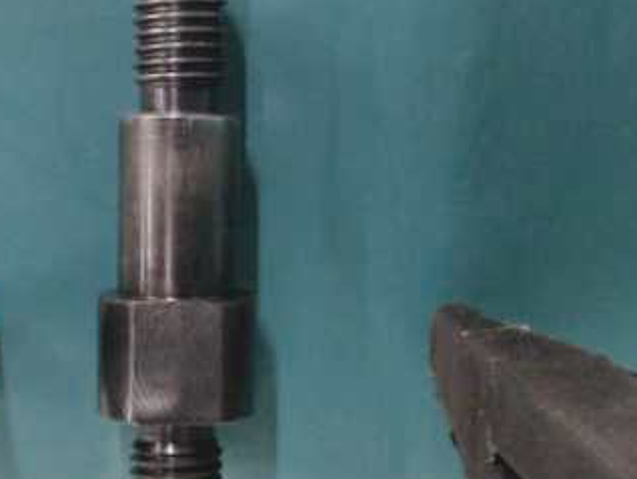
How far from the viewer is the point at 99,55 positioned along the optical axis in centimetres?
16.5

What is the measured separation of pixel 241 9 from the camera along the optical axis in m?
0.166

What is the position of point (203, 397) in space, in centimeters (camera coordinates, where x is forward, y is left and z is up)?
(15.1, 1.3, -1.9)

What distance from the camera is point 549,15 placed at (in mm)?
171

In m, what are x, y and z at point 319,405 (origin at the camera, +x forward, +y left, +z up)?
(0.172, 0.000, -0.022)

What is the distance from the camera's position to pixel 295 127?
0.168 meters

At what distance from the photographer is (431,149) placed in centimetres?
17.0

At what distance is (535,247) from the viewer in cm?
17.2

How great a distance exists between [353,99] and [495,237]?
26mm

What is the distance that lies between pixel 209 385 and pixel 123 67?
4.3cm

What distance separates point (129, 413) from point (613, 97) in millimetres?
75

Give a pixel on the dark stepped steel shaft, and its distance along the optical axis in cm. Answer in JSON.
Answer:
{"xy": [173, 229], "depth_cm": 15.4}

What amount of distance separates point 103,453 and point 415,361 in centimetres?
4.3

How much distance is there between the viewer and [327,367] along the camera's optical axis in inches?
6.76

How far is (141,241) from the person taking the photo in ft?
0.508
